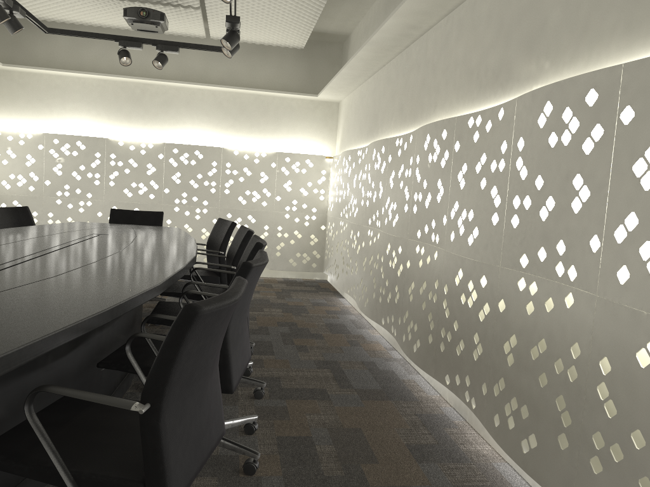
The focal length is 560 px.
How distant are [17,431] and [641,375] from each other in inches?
59.8

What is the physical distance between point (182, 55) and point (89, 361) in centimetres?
467

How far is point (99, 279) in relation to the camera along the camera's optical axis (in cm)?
187

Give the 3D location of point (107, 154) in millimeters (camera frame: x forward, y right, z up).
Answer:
(5865, -2265, 929)

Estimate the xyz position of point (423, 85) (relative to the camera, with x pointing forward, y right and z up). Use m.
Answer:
(3.45, 0.61, 0.97)

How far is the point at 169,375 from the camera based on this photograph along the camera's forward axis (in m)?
1.14

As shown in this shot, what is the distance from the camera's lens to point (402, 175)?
140 inches

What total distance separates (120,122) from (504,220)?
4.92 meters

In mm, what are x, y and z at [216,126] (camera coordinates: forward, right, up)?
(6149, -1182, 1279)

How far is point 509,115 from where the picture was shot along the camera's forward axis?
2206 millimetres

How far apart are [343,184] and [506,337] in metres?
3.52

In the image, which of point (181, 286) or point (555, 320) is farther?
point (181, 286)

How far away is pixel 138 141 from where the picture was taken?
592 cm

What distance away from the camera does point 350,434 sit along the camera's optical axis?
2.35m

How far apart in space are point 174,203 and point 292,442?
4255 millimetres

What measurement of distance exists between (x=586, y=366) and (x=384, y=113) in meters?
3.05

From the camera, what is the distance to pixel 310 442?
2.24 metres

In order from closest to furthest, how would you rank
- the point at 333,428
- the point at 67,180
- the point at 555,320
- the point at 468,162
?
1. the point at 555,320
2. the point at 333,428
3. the point at 468,162
4. the point at 67,180

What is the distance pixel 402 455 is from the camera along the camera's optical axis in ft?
7.18

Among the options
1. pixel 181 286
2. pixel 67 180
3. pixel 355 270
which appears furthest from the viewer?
pixel 67 180

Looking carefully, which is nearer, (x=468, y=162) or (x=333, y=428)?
(x=333, y=428)

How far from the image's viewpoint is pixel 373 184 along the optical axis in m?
4.57
